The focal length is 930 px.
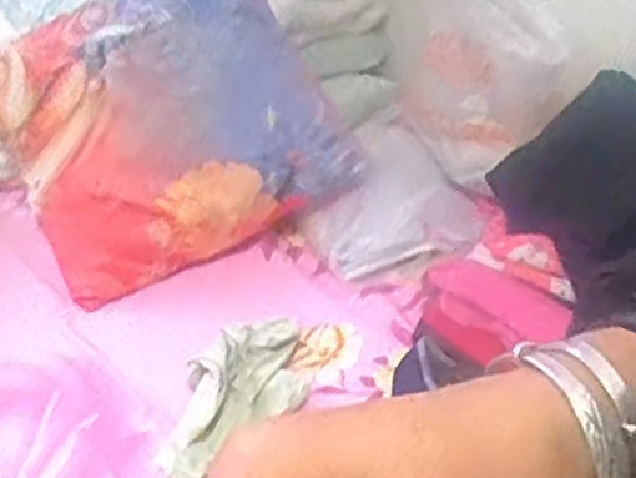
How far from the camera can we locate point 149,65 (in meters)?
1.20

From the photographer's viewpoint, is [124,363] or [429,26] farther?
[429,26]

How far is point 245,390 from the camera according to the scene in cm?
102.1

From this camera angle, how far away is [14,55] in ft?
4.07

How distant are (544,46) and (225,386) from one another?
0.59 metres

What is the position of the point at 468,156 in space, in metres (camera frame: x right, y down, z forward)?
(0.218, -0.119, 1.344)

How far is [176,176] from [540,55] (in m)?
0.49

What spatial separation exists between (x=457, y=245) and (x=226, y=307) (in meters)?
0.33

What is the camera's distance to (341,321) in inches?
45.50

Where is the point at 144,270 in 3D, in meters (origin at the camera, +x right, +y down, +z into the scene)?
(-0.217, 0.039, 1.191)

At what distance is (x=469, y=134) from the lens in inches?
52.58

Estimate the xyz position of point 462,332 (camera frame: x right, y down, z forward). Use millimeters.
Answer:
(163, 106, 1044)

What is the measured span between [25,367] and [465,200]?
619 mm

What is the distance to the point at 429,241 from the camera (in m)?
1.26

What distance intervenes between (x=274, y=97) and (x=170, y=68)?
0.14m

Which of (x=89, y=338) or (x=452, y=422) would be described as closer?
(x=452, y=422)

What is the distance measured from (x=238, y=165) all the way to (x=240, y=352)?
0.27m

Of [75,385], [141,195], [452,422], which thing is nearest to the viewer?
[452,422]

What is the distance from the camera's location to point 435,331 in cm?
106.6

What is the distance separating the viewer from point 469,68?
1.35m

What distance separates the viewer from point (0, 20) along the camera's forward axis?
1.38 m

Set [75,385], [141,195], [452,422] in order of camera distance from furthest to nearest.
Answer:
[141,195]
[75,385]
[452,422]

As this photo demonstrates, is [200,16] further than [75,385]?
Yes
